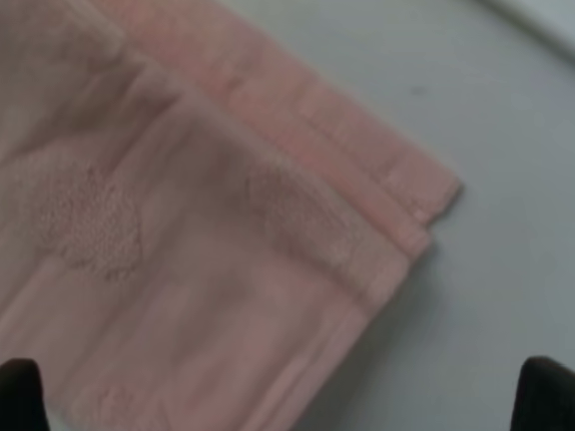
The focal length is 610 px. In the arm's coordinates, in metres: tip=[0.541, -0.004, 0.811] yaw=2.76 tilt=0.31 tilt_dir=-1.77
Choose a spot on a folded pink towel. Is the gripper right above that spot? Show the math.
Folded pink towel: pixel (186, 272)
Going straight down, the gripper lands at: (270, 305)
Gap right in the picture ≈ -0.025 m
Gap up in the picture ≈ 0.008 m
Picture right, in the arm's axes = (cos(yaw), sin(yaw)) = (cos(2.76), sin(2.76)) = (-0.928, 0.372)
Picture up, in the arm's axes = (-sin(yaw), cos(yaw)) = (-0.372, -0.928)
Move = gap right * picture right + gap up * picture up = -0.025 * (-0.928, 0.372) + 0.008 * (-0.372, -0.928) = (0.020, -0.017) m
New position = tip + move = (0.541, -0.004) + (0.020, -0.017) = (0.561, -0.021) m
Length of the move = sqrt(0.020^2 + (-0.017)^2) = 0.026 m
Lined up (within 0.02 m)? 0.026 >= 0.02, so no
